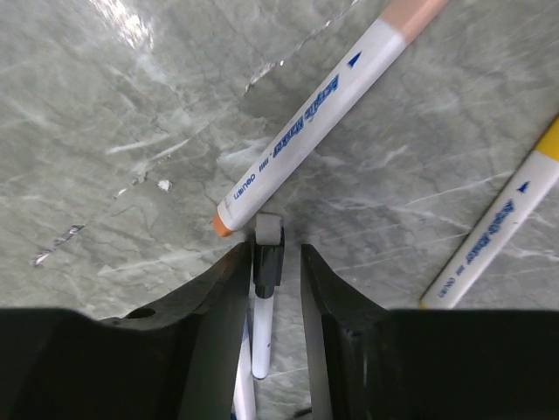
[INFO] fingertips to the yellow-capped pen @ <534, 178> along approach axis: 0.4 inches
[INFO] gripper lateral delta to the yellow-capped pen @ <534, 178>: 3.9 inches to the right
